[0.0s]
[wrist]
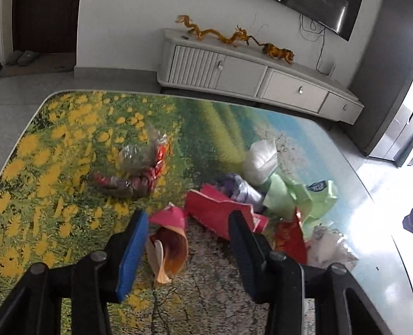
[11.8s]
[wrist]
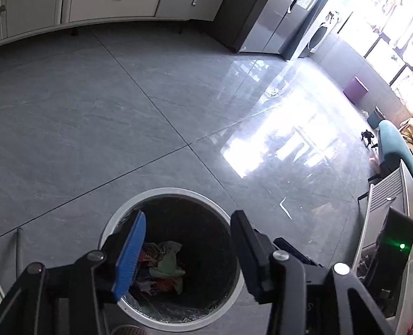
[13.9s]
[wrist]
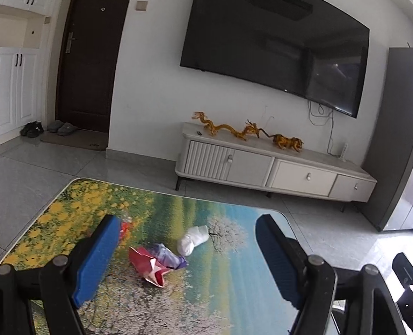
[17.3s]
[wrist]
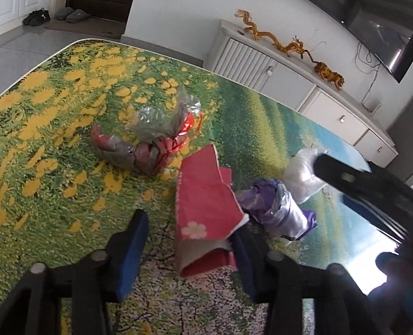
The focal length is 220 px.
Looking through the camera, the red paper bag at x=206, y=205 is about 12 cm away.
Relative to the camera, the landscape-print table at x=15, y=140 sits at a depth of 12 cm.
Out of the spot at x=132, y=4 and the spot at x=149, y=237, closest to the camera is the spot at x=149, y=237.
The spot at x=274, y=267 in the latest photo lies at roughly 7 cm from the camera.
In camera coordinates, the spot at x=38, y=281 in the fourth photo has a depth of 5 cm.
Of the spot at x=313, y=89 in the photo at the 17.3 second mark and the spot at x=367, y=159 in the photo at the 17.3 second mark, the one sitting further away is the spot at x=367, y=159 in the photo at the 17.3 second mark.
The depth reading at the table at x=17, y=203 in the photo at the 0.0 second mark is 15 cm.
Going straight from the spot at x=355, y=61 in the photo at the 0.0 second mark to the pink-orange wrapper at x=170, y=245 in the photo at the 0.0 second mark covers 236 cm.
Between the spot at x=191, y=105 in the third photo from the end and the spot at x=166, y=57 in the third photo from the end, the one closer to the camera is the spot at x=191, y=105 in the third photo from the end.
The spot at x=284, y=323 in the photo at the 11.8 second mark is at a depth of 5 cm.
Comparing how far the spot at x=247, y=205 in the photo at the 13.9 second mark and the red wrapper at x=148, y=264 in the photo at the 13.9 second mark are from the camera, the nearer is the red wrapper at x=148, y=264 in the photo at the 13.9 second mark.
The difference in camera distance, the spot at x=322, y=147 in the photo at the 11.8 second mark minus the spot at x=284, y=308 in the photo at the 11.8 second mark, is 126 cm.
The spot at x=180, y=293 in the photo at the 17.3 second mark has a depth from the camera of 11 cm.
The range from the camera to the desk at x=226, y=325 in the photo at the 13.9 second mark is 25 cm.
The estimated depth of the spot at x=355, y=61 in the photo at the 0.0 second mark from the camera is 156 cm.
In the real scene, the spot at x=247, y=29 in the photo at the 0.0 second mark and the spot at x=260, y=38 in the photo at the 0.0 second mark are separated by 12 cm, point to point.
